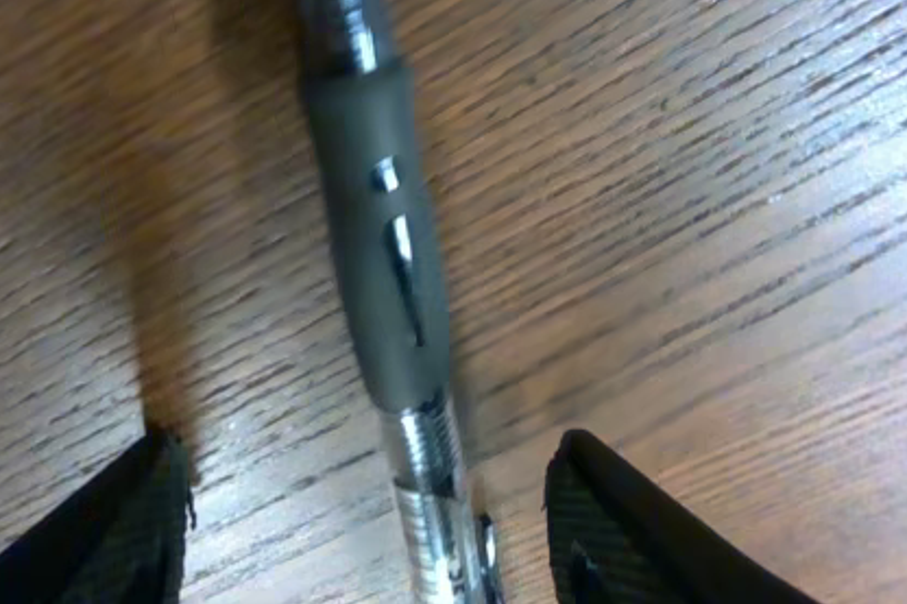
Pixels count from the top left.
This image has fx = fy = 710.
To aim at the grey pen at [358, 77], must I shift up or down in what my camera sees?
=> up
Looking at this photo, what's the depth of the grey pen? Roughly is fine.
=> 7 centimetres
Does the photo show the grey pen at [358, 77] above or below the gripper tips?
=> above
